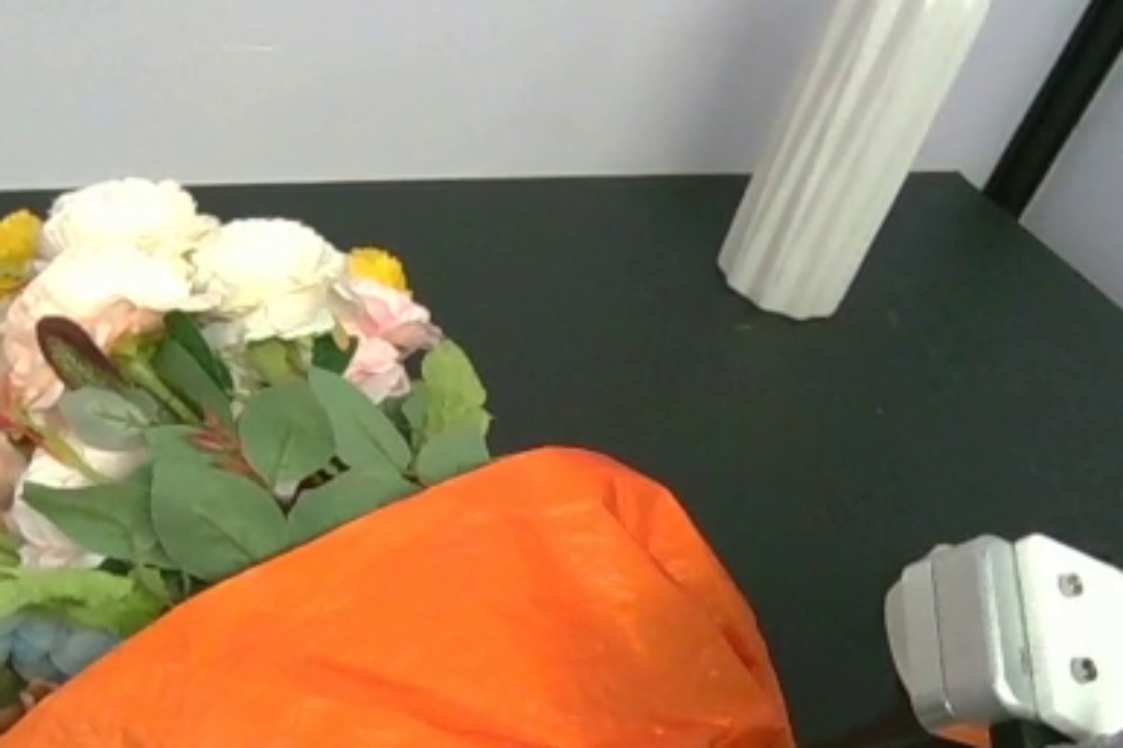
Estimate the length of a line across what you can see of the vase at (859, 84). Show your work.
True size ≈ 7.3 cm
Edges: (810, 62), (935, 118)
Apparent size = √((935 - 810)² + (118 - 62)²) = 137 px
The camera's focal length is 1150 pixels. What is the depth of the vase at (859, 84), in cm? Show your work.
Distance from the camera = focal length × true size / apparent size = 1150 × 7.3 / 137 = 61.3 cm
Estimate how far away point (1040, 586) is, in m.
0.24
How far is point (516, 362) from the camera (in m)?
0.60
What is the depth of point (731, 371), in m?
0.64
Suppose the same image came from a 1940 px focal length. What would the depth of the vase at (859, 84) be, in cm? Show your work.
Distance from the camera = focal length × true size / apparent size = 1940 × 7.3 / 137 = 103.4 cm
